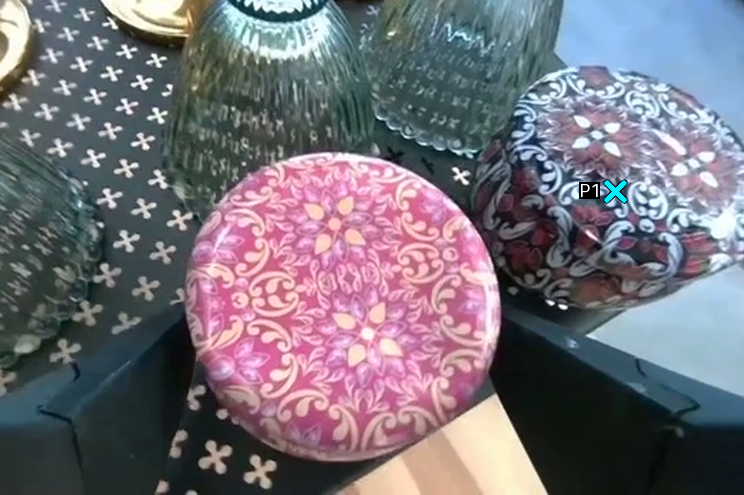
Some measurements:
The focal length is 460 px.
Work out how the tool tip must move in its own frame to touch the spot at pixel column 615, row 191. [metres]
Right 0.057 m / up 0.031 m / forward 0.002 m
